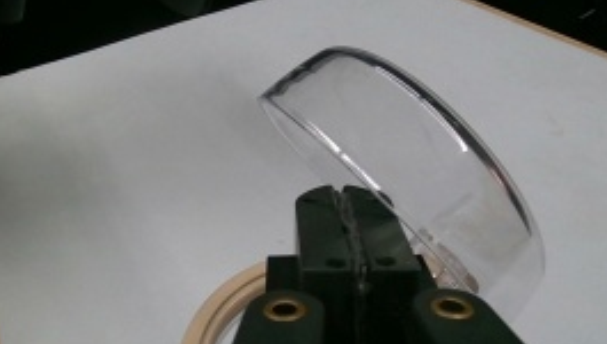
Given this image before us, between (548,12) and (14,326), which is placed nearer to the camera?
(14,326)

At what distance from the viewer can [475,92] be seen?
1.338 ft

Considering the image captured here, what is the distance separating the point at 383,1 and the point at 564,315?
39.9 centimetres

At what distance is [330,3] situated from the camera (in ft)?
1.818

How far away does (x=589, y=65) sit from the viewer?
0.432 meters

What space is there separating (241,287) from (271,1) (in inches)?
18.34

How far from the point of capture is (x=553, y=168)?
335 millimetres

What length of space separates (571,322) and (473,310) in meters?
0.220

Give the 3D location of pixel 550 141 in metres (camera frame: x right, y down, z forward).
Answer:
(0.176, -0.022, 0.357)

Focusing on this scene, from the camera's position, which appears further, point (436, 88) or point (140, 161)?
point (436, 88)

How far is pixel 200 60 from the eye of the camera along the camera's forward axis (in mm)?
471

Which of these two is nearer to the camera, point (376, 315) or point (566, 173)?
point (376, 315)

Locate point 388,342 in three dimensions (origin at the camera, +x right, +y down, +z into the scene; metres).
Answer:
(0.013, 0.026, 0.074)

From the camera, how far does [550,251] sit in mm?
283

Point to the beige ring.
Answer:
[214, 335]

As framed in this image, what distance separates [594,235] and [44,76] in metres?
0.462

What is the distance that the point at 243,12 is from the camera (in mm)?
550

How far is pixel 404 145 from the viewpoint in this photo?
3.75 inches
